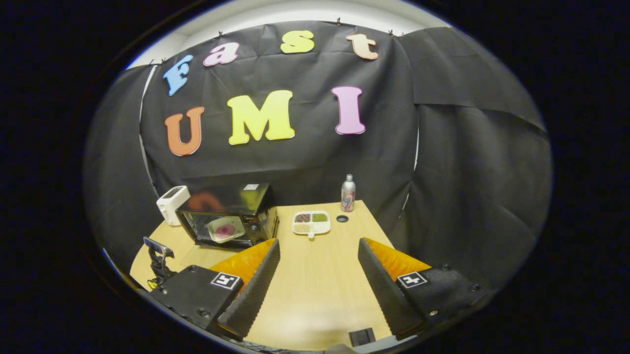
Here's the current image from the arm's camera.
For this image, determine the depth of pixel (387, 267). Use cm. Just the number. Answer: 9.1
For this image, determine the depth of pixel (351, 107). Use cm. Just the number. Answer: 72.7
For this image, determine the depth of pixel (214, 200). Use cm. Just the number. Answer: 46.3
